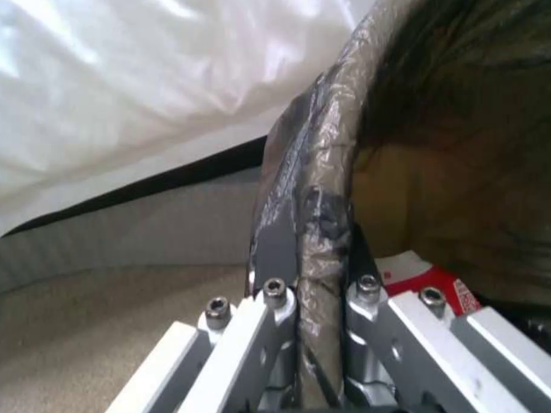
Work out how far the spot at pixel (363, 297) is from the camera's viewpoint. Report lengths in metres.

Around 0.098 metres.

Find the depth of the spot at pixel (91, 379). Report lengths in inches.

Around 19.7 inches.

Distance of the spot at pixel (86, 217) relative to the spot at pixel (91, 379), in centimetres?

Around 21.7 centimetres.

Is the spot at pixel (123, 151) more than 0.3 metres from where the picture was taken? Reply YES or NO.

YES.

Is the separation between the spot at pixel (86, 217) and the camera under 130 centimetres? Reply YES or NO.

YES.

